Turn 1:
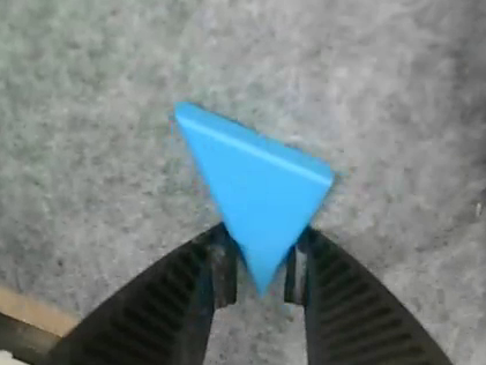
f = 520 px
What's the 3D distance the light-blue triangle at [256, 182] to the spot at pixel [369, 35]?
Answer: 3.7 cm
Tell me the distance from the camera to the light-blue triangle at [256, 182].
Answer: 10.9 cm
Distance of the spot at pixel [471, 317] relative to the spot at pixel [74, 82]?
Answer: 11.0 cm
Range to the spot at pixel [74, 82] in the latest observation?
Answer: 10.5 cm
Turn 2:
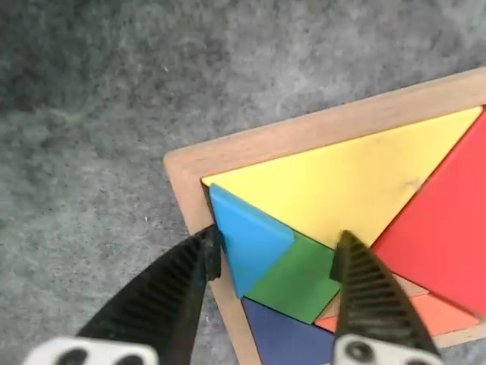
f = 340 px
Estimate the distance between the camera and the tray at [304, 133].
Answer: 11.5 cm
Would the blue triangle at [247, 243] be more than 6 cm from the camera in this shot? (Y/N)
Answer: Y
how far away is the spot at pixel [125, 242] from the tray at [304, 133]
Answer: 8.1 cm
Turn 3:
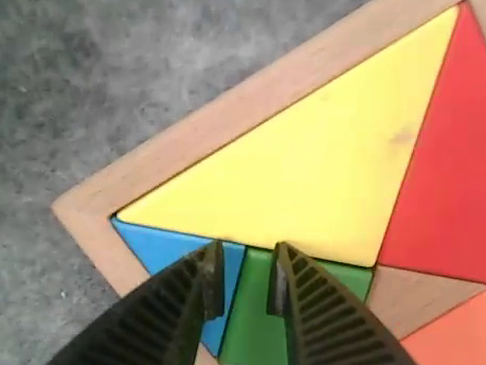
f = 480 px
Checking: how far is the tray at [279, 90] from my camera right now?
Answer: 11.5 cm
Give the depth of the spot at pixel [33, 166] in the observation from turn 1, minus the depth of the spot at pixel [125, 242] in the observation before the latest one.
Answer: -2.3 cm
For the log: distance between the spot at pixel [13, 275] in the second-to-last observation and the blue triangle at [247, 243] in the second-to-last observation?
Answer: 9.6 cm
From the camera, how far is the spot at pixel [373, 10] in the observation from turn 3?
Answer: 11.2 cm
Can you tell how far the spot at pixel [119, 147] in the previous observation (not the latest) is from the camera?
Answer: 12.3 cm
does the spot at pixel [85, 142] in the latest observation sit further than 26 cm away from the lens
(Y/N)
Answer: N
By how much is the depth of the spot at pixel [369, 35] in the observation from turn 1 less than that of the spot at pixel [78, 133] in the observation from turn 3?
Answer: 2.2 cm
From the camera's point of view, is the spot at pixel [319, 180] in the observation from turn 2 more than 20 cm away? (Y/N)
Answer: N
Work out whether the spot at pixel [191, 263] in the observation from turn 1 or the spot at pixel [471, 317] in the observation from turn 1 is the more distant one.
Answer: The spot at pixel [471, 317] in the observation from turn 1
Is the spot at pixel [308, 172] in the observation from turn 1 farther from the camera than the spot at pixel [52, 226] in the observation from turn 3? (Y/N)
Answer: N
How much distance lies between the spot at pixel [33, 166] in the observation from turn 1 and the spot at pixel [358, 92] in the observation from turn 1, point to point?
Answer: 7.1 cm
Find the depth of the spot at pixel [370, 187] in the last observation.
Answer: 12.4 cm
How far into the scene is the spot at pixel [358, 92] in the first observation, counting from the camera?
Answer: 10.5 cm
